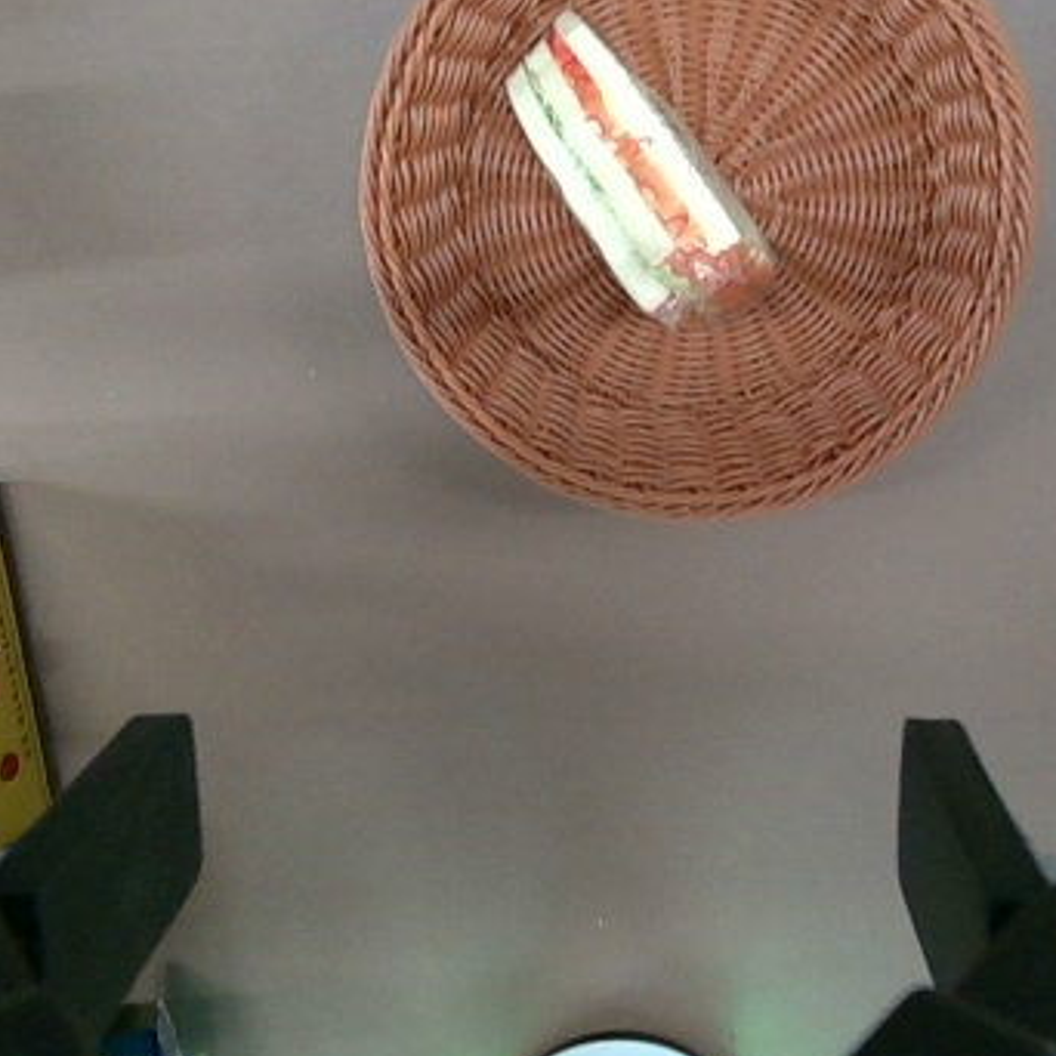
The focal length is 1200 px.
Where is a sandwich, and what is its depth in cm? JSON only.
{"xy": [634, 171], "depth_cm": 47.2}
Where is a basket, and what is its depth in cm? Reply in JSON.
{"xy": [887, 372], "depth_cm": 55.9}
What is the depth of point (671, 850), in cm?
67.0
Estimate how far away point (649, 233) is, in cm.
45.8
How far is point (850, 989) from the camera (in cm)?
69.4
